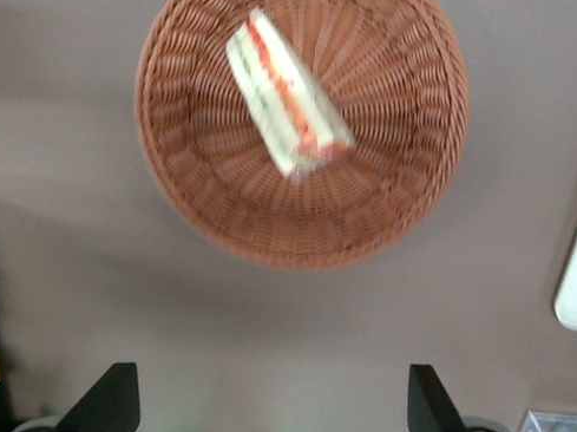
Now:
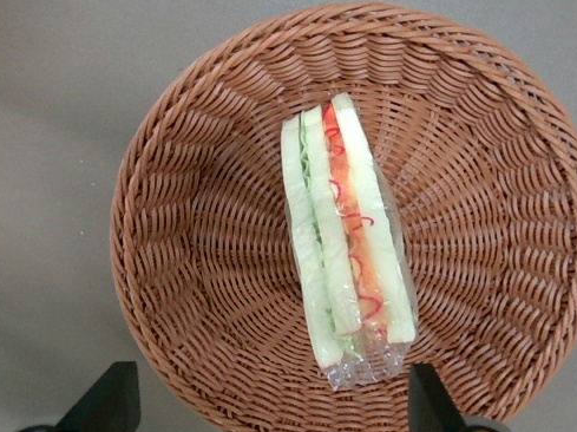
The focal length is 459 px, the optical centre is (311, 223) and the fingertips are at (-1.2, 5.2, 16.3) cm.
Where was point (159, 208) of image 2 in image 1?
[170, 130]
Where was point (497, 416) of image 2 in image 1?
[435, 191]
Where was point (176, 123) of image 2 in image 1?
[157, 68]
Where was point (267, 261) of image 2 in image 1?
[251, 144]
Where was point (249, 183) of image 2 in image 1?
[221, 94]
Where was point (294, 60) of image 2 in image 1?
out of view
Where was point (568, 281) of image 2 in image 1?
[447, 83]
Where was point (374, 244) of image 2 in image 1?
[297, 94]
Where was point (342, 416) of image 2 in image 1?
[340, 229]
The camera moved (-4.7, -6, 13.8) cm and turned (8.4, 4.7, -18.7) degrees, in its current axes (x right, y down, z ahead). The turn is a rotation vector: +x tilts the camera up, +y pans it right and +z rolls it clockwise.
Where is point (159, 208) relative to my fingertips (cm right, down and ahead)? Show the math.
Same point in image 1: (170, 130)
Lens distortion: small
Corrected for the turn = (170, 130) rotated by (-8.4, -4.7, 18.7) degrees = (159, 150)
Disparity in y = 150 - 208 = -58 px
Pixels from centre = 150 - 223 = -73 px
Depth = (focal length * move down - pixels from centre * move ahead) / disparity = (459 * (-6) - (-73) * 13.8) / (-58) = (-2754 - (-1007.4)) / (-58) = -1746.6 / (-58) = 30.1 cm
Right of the camera = (x - centre x) * depth / focal length = (159 - 311) * 30.1 / 459 = -10.0 cm
Down from the camera = (y - centre y) * depth / focal length = (208 - 223) * 30.1 / 459 = -1.0 cm
Offset = (right, down, depth) - fingertips = (-10.0, -1.0, 30.1) - (-1.2, 5.2, 16.3) = (-8.8, -6.2, 13.8) cm
Would closing now pinch that exact spot? no
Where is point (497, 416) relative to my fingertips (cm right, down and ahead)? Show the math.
Same point in image 1: (435, 191)
Lens distortion: small
Corrected for the turn = (435, 191) rotated by (-8.4, -4.7, 18.7) degrees = (389, 292)
Disparity in y = 292 - 416 = -124 px
Pixels from centre = 292 - 223 = 69 px
Depth = (focal length * move down - pixels from centre * move ahead) / disparity = (459 * (-6) - 69 * 13.8) / (-124) = (-2754 - 952.2) / (-124) = -3706.2 / (-124) = 29.9 cm
Right of the camera = (x - centre x) * depth / focal length = (497 - 311) * 29.9 / 459 = 12.1 cm
Down from the camera = (y - centre y) * depth / focal length = (416 - 223) * 29.9 / 459 = 12.6 cm
Offset = (right, down, depth) - fingertips = (12.1, 12.6, 29.9) - (-1.2, 5.2, 16.3) = (13.3, 7.4, 13.6) cm
Would closing now pinch that exact spot? no
